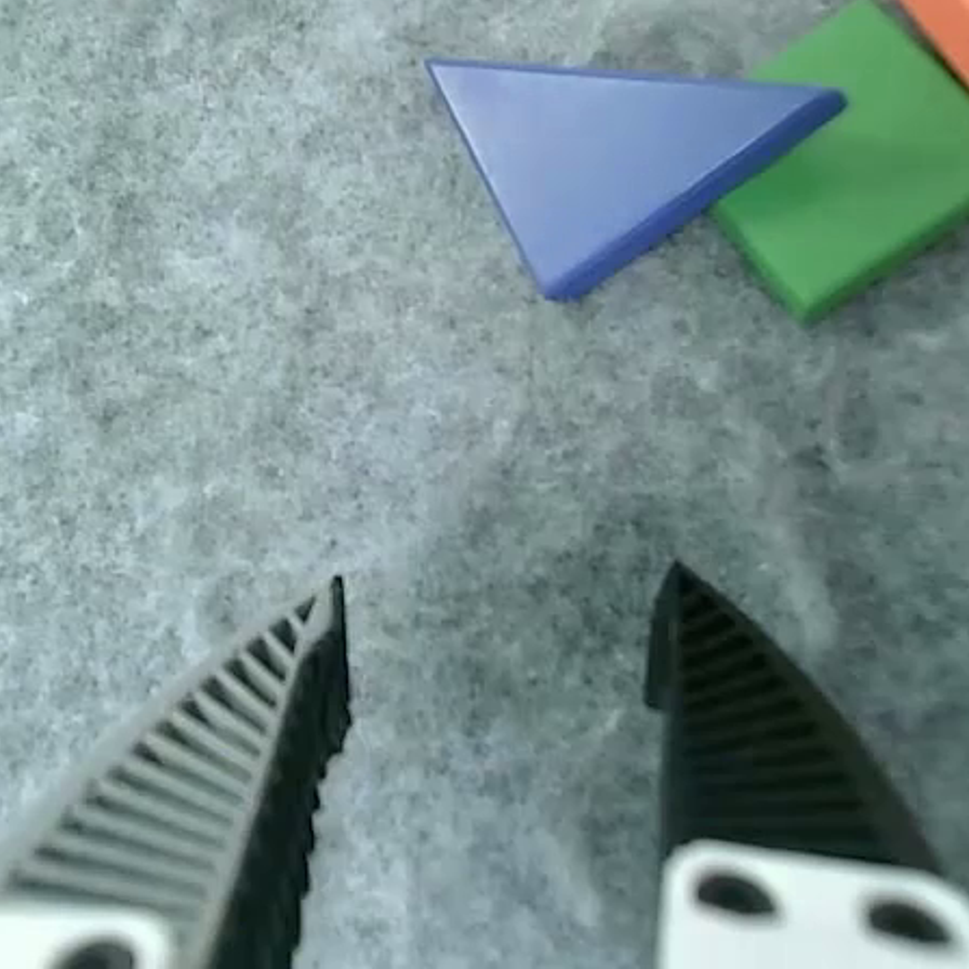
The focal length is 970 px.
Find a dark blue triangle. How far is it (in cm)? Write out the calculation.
Position in the image: (598, 163)
Endpoints: (622, 265), (636, 73)
Size in the image = sqrt((636 - 622)**2 + (265 - 73)**2) = 193 px
Physical size ~ 2.8 cm
Depth = focal length * physical size / size in the image = 970 * 2.8 / 193 = 14.1 cm
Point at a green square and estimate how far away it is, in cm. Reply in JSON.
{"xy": [913, 158], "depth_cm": 13.7}
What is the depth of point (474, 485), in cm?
15.5
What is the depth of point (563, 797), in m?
0.143
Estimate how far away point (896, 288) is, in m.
0.145
